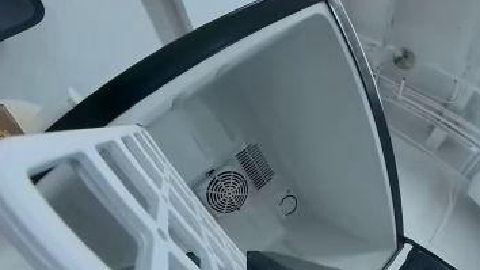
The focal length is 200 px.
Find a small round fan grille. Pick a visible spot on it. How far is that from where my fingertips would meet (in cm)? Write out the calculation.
Where the fingertips would meet: pixel (235, 251), depth ≈ 11.0 cm
Small round fan grille: pixel (228, 186), depth ≈ 35.9 cm
Ahead = object depth − fingertip depth = 35.9 − 11.0 = 24.9 cm
Right of the fingertips ≈ 0.5 cm
Down from the fingertips ≈ -0.2 cm
Total distance = √(ahead² + right² + down²) = √(24.9² + 0.5² + (-0.2)²) = 24.9 cm
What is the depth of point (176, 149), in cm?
32.4
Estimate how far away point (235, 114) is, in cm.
34.3
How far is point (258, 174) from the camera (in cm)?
37.9
